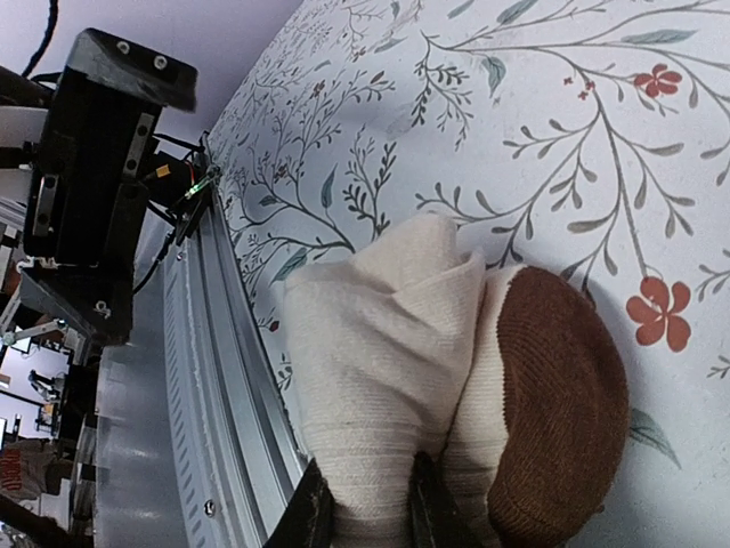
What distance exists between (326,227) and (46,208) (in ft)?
0.486

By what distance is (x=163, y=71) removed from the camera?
113 mm

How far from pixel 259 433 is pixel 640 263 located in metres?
0.169

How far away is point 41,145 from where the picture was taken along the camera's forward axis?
130 mm

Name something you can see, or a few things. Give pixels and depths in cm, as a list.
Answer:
- socks (422,344): 8.4 cm

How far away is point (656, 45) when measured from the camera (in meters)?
0.089

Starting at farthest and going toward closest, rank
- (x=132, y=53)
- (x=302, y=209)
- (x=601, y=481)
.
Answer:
(x=302, y=209) > (x=132, y=53) > (x=601, y=481)

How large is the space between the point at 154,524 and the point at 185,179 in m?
0.367

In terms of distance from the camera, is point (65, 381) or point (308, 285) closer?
point (308, 285)

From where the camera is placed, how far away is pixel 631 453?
0.066 meters

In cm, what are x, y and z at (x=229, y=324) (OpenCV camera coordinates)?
(-8.6, 3.4, 23.4)

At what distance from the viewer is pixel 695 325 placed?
2.58 inches

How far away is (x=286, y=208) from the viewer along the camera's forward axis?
23.3 centimetres

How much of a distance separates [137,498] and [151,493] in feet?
0.166

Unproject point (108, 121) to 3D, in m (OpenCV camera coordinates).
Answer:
(-0.129, -0.075, 0.155)

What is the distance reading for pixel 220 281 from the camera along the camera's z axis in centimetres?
27.3

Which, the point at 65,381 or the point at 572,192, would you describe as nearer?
the point at 572,192

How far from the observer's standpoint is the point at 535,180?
4.42 inches
